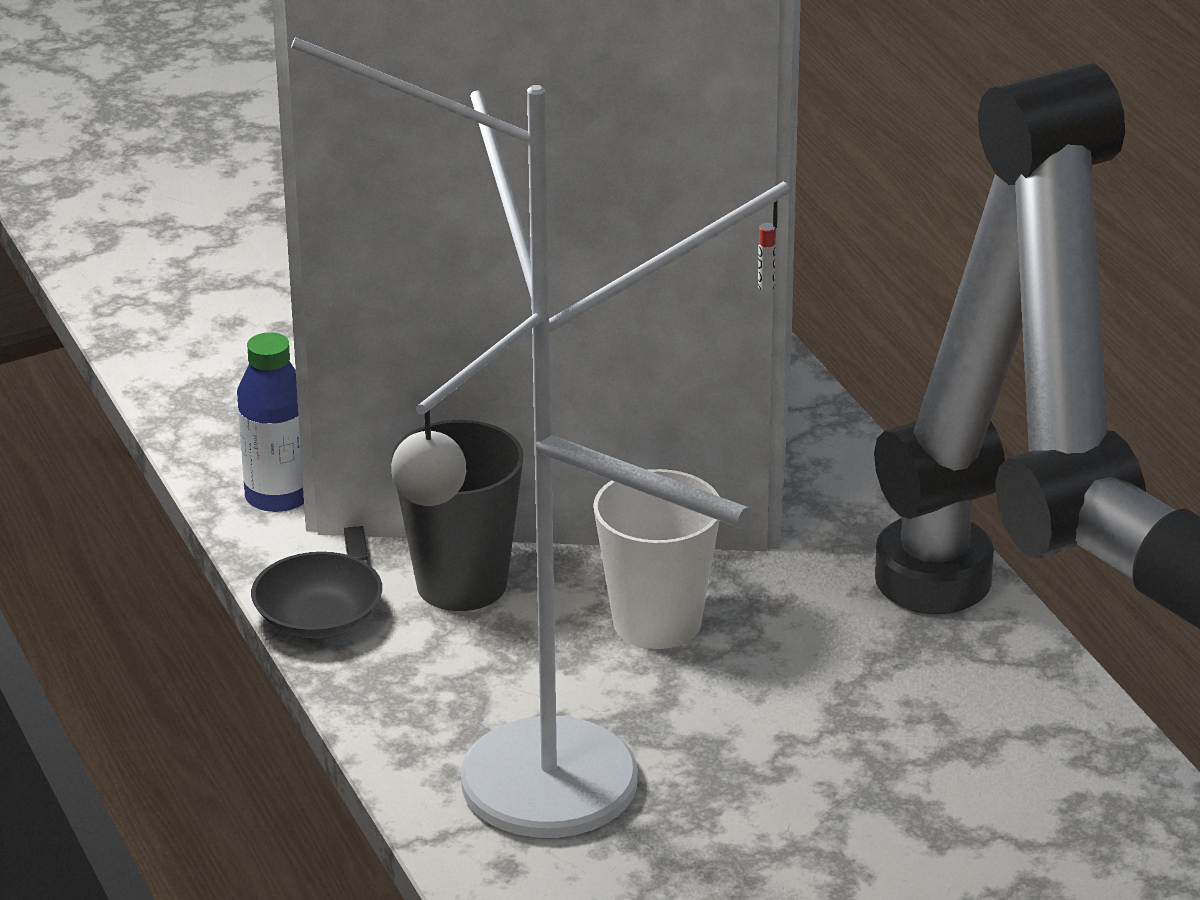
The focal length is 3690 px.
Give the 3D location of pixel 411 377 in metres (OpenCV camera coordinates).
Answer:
(-0.132, -0.051, 2.579)

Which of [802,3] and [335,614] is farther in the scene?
[802,3]

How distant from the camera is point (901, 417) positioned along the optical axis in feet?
14.35

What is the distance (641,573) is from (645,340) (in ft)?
0.55

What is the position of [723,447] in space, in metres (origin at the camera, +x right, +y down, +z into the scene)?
(0.087, -0.002, 2.593)

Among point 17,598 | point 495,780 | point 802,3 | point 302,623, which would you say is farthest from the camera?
point 802,3

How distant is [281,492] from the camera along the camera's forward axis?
267.7 cm

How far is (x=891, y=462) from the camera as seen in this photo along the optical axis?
254.0 centimetres

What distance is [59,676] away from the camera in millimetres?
3970

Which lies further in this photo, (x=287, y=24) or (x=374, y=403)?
(x=374, y=403)

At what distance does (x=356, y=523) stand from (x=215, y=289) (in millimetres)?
365

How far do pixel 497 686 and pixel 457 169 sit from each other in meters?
0.35

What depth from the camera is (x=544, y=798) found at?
7.848 feet

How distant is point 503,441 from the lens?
2.58 meters

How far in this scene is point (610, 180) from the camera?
2478 mm

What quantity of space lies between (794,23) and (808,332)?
208.0 cm

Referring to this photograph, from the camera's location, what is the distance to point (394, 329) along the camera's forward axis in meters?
2.56
